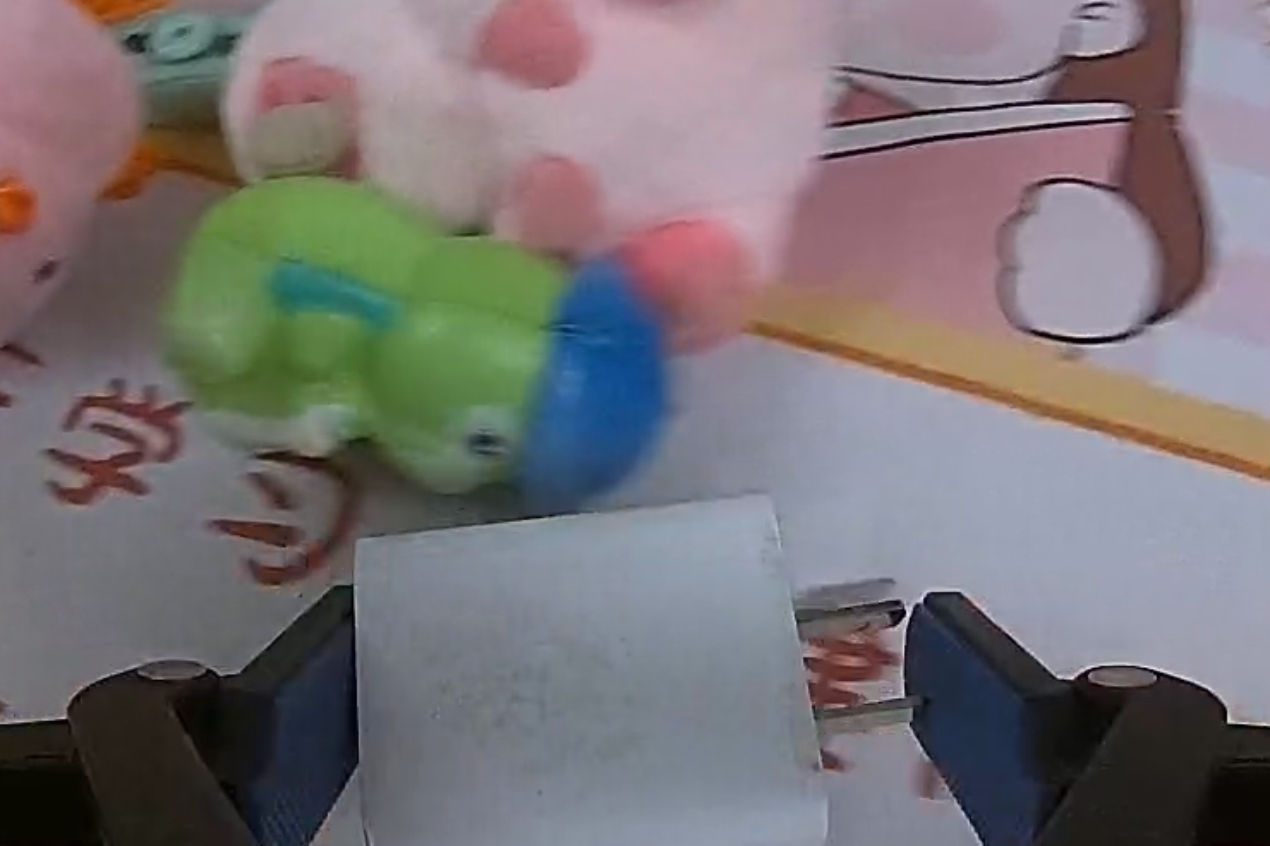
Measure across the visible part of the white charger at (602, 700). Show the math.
Physical span ≈ 4.4 cm
Edges: (358, 726), (807, 679)
Apparent span = √((807 - 358)² + (726 - 679)²) = 451 px
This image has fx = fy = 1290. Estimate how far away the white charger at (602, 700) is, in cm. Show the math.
Depth = focal length × physical span / apparent span = 1290 × 4.4 / 451 = 12.6 cm
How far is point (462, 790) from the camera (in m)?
0.117
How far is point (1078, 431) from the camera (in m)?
0.220
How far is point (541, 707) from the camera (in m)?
0.120
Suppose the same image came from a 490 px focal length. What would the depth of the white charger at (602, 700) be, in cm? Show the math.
Depth = focal length × physical span / apparent span = 490 × 4.4 / 451 = 4.8 cm
